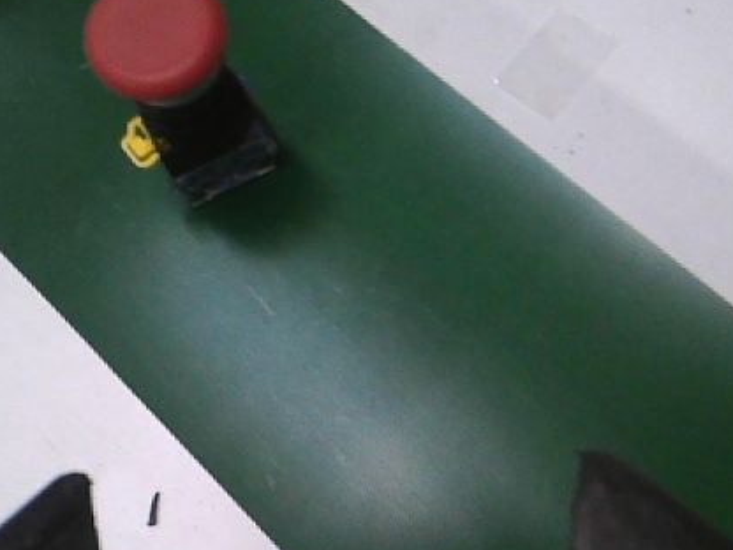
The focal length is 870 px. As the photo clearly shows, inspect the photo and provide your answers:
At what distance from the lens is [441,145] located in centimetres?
29.1

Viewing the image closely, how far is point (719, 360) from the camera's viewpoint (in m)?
0.26

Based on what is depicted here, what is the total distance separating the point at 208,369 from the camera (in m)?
0.27

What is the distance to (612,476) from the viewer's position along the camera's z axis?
0.344 ft

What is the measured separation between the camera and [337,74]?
0.30 m

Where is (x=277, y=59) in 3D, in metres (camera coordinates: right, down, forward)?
(-0.031, -0.076, 0.305)

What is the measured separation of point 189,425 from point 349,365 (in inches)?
2.09

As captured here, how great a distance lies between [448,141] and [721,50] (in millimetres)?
157

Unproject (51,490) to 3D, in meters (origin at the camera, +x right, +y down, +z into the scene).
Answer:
(-0.038, 0.026, 0.104)

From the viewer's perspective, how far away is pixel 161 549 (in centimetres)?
32.4

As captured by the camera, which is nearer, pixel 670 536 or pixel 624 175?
pixel 670 536

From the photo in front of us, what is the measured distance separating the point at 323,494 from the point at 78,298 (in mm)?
103

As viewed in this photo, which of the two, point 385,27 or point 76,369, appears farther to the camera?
point 385,27

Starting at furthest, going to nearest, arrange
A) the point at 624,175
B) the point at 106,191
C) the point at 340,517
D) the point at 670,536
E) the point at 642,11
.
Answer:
the point at 642,11 > the point at 624,175 > the point at 106,191 > the point at 340,517 > the point at 670,536

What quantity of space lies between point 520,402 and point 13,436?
20.4 centimetres

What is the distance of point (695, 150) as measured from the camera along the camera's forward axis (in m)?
0.36

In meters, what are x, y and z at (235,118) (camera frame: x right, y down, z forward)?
(-0.039, -0.046, 0.258)

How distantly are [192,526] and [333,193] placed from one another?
0.14m

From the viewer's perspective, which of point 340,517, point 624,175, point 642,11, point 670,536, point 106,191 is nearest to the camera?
point 670,536

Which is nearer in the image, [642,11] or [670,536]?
[670,536]

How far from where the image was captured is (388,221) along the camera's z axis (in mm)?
284

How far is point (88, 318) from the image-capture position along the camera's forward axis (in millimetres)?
279

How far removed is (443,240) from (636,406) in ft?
0.25
